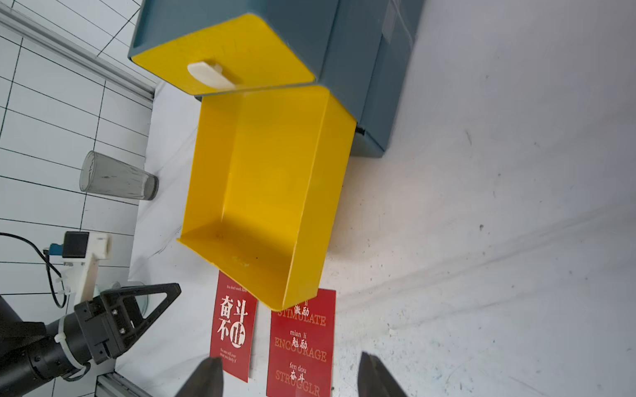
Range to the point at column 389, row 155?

34.2 centimetres.

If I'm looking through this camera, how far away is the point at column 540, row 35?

28.9 centimetres.

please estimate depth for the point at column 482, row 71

30.8 centimetres.

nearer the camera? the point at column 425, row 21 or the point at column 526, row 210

The point at column 526, row 210.

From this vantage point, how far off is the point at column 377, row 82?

28.8 centimetres.

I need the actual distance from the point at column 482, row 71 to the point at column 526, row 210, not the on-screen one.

13.9 centimetres.

